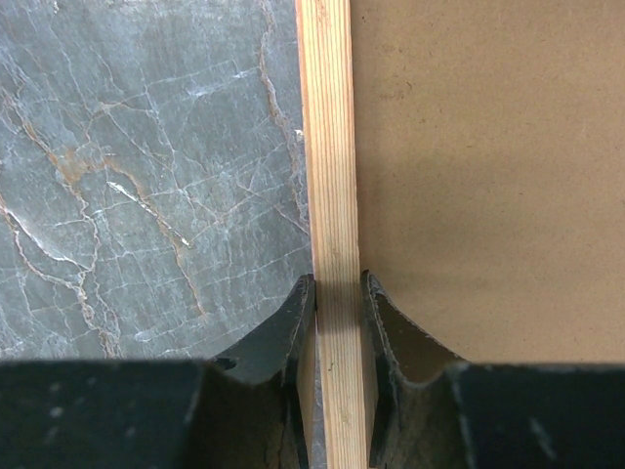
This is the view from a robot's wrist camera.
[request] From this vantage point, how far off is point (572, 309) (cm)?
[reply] 16
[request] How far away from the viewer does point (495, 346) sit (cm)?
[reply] 16
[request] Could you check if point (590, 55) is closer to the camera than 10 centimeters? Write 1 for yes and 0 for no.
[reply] 0
